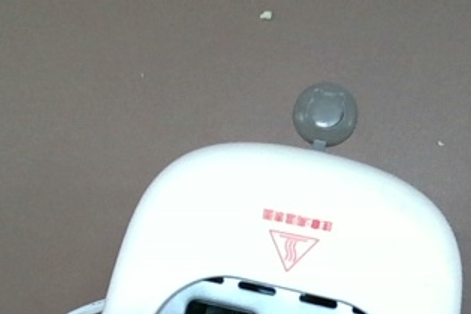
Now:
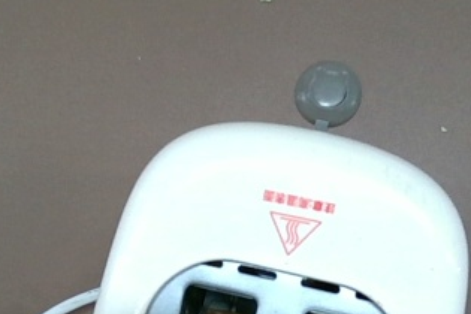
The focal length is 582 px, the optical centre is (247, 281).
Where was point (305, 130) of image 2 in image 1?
[304, 150]
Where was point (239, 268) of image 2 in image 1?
[240, 284]
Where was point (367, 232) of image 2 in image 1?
[363, 249]
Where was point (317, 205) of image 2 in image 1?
[315, 223]
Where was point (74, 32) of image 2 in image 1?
[78, 49]
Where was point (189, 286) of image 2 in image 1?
[191, 301]
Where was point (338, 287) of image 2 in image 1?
[335, 303]
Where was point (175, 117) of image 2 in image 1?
[177, 132]
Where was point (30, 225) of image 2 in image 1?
[35, 237]
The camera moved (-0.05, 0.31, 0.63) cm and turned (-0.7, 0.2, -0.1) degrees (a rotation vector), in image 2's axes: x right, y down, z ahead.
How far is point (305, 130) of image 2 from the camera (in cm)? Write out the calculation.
In image 1: (304, 150)
Lens distortion: small
With the camera's turn undone = (304, 150) rotated by (0.7, -0.2, 0.1) degrees = (302, 143)
Shift in y = 143 - 130 = 13 px
Pixels from centre = 143 - 281 = -138 px
Depth = (focal length * move down - pixels from centre * move ahead) / shift = (582 * 0.31 - (-138) * 0.63) / 13 = (180.42 - (-86.94)) / 13 = 267.36 / 13 = 20.6 cm
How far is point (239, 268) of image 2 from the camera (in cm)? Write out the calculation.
In image 1: (240, 284)
Lens distortion: small
With the camera's turn undone = (240, 284) rotated by (0.7, -0.2, 0.1) degrees = (238, 277)
Shift in y = 277 - 268 = 9 px, too small to triangulate
Depth: about 19.8 cm
